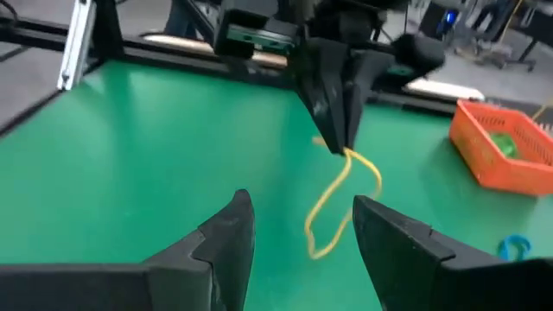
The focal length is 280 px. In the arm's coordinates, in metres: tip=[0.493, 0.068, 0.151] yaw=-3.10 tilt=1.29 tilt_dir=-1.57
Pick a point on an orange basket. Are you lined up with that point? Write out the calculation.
Orange basket: pixel (523, 176)
Spot straight below the gripper: below the picture
Gap right in the picture ≈ 0.316 m
Gap up in the picture ≈ 0.192 m
Picture right, in the arm's axes = (cos(yaw), sin(yaw)) = (cos(-3.10), sin(-3.10)) = (-0.999, -0.042)
Picture up, in the arm's axes = (-sin(yaw), cos(yaw)) = (0.042, -0.999)
Move = gap right × picture right + gap up × picture up = 0.316 × (-0.999, -0.042) + 0.192 × (0.042, -0.999) = (-0.308, -0.205) m
Target = tip + move = (0.493, 0.068) + (-0.308, -0.205) = (0.185, -0.137) m
Length of the move = √((-0.308)² + (-0.205)²) = 0.370 m
Lined up (within 0.02 m)? 0.370 ≥ 0.02, so no
